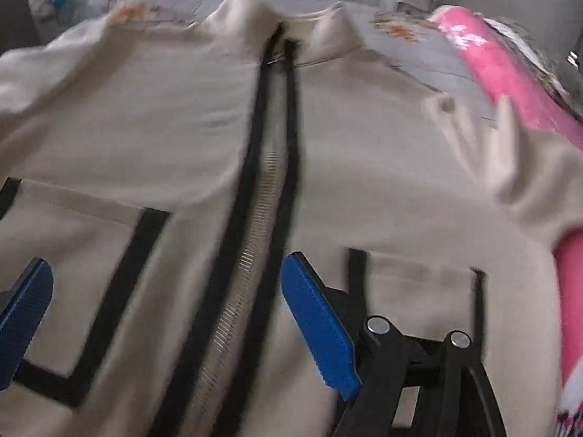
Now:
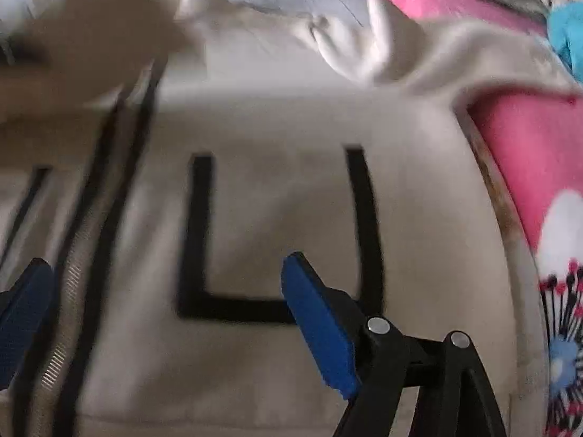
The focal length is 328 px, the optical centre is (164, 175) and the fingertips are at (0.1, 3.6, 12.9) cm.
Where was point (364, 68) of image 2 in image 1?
[489, 175]
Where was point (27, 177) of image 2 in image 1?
[133, 219]
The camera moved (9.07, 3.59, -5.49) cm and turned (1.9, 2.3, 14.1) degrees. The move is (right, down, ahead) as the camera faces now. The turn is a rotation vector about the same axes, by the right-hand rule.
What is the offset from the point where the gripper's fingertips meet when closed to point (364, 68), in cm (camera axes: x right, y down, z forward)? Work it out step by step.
In image 1: (489, 175)
Lens distortion: too large to triangulate
Estimated depth ≈ 24.3 cm
Right of the camera ≈ 18.0 cm
Down from the camera ≈ -9.6 cm
From the fingertips = (right, down, depth) − fingertips = (18.0, -9.6, 24.3) − (0.1, 3.6, 12.9) = (17.9, -13.2, 11.4) cm
Between the fingers? no
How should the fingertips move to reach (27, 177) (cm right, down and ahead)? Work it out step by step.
In image 1: (133, 219)
Lens distortion: too large to triangulate
Estimated depth ≈ 24.8 cm
Right of the camera ≈ -11.0 cm
Down from the camera ≈ 0.2 cm
From the fingertips = (right, down, depth) − fingertips = (-11.0, 0.2, 24.8) − (0.1, 3.6, 12.9) = (-11.1, -3.4, 11.9) cm
Between the fingers? no
